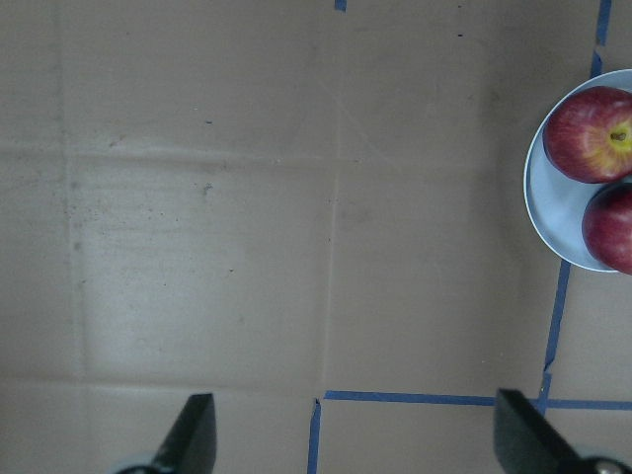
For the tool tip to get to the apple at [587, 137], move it 196 mm to the right, 115 mm up and 212 mm forward.
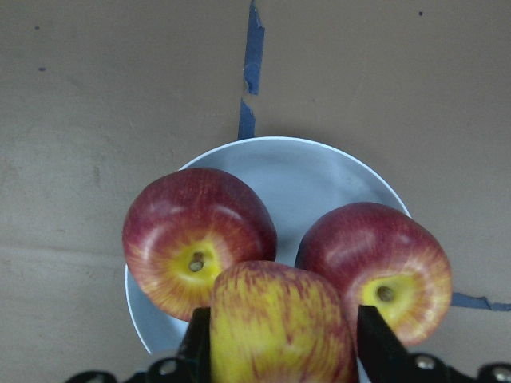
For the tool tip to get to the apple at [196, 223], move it 40 mm to the left, 43 mm up and 10 mm forward.
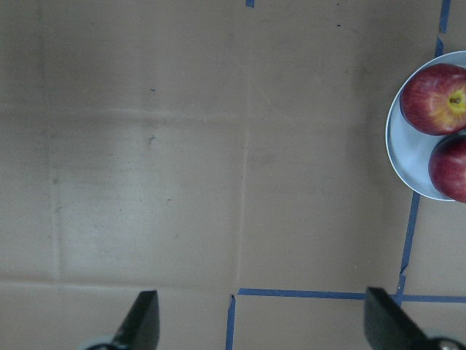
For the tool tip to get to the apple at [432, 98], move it 196 mm to the right, 118 mm up and 211 mm forward.
